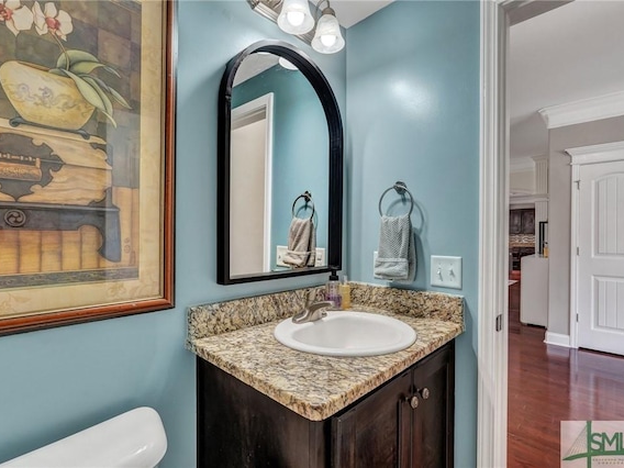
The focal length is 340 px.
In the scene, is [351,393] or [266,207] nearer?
[351,393]

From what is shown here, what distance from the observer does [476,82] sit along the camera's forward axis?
48.8 inches

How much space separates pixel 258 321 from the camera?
1.26m

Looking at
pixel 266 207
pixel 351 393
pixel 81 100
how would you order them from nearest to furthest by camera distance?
pixel 351 393 < pixel 81 100 < pixel 266 207

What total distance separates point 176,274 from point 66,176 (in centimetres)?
39

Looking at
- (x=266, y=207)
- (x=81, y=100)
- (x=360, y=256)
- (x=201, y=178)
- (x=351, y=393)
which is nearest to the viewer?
(x=351, y=393)

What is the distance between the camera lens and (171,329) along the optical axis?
3.48ft

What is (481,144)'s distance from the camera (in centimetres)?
122

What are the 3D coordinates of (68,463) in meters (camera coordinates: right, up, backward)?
(-0.54, -0.51, -0.76)

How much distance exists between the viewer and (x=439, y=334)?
1.13m

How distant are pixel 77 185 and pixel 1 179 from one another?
0.47 ft

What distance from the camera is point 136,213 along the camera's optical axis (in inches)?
39.0

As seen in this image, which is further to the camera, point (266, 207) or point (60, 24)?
point (266, 207)

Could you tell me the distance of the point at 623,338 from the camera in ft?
10.3

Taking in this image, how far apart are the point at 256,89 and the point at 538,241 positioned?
5.81 m

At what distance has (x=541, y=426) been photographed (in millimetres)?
2028

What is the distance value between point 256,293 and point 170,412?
46 centimetres

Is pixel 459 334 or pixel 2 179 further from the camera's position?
pixel 459 334

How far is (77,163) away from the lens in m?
0.89

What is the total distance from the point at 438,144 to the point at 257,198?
0.76 m

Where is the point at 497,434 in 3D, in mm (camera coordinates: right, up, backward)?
(688, -744, -1225)

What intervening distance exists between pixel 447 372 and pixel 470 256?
441 millimetres

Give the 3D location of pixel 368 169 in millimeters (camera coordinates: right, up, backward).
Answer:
(268, 302, -1572)
